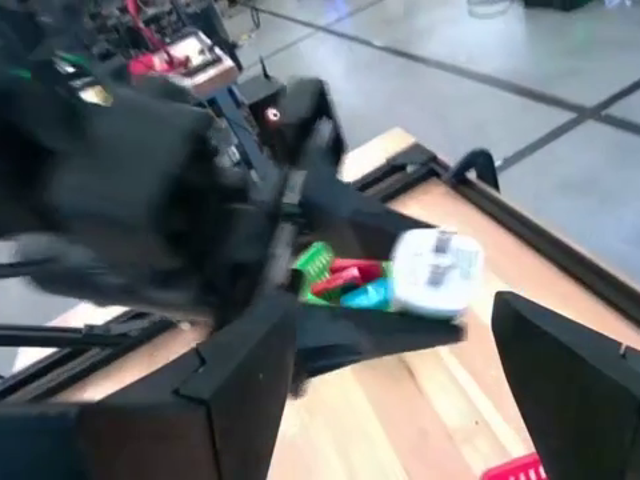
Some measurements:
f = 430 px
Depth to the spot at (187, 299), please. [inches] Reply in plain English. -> From where the picture was taken, the spot at (187, 299) is about 7.2 inches away.
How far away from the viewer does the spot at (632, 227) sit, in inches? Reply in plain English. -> Along the camera's viewing axis, the spot at (632, 227) is 55.0 inches out.
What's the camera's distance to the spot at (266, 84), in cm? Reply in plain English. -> The distance between the lens and the spot at (266, 84) is 262.8 centimeters.
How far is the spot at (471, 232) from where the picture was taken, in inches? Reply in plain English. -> From where the picture was taken, the spot at (471, 232) is about 20.8 inches away.
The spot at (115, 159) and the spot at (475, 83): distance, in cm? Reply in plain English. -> As the crow flies, the spot at (115, 159) to the spot at (475, 83) is 284.1 centimeters.
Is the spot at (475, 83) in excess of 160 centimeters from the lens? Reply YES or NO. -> YES
